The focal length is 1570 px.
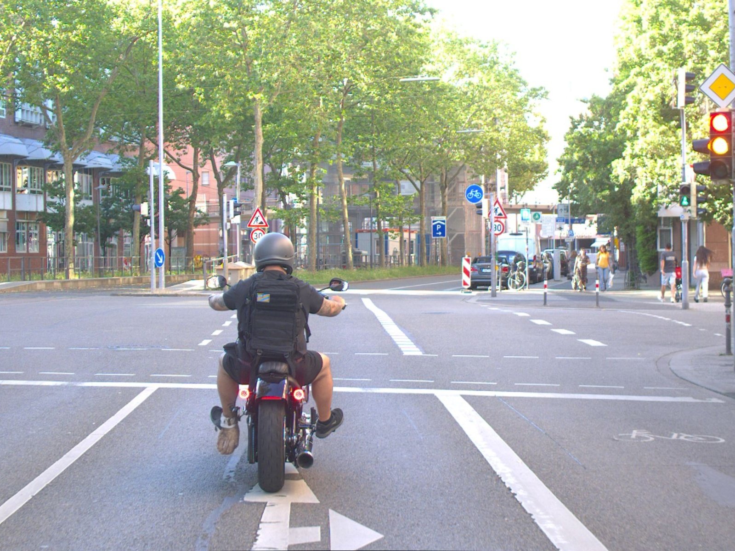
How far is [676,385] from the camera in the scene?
17359 mm

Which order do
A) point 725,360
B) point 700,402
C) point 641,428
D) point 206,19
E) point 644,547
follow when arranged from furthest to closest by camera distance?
point 206,19, point 725,360, point 700,402, point 641,428, point 644,547

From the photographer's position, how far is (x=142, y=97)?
78541 millimetres

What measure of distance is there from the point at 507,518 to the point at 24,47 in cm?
5671

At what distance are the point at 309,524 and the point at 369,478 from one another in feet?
5.56

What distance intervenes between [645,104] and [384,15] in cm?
1625

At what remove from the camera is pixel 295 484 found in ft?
31.8

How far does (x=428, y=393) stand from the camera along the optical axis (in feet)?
52.9

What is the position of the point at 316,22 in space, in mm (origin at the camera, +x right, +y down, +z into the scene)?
(-1828, -9042, 56638)

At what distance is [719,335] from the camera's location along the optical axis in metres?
25.4

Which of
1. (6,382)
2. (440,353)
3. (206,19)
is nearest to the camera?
(6,382)

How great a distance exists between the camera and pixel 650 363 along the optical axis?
19999 millimetres

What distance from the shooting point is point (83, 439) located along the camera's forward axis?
12.2 m

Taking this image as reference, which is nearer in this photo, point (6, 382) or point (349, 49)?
point (6, 382)

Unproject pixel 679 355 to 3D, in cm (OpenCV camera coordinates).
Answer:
(427, 108, 2163)

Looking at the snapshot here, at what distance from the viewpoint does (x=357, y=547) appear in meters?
8.05

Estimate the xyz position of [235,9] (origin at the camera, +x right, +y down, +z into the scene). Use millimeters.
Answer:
(-4780, -9603, 57068)

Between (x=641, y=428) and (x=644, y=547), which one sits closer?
(x=644, y=547)

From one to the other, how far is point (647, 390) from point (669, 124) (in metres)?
30.4

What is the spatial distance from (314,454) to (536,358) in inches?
466

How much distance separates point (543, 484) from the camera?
10182mm

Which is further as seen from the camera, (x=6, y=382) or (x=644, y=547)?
(x=6, y=382)

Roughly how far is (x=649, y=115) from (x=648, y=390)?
32909 mm
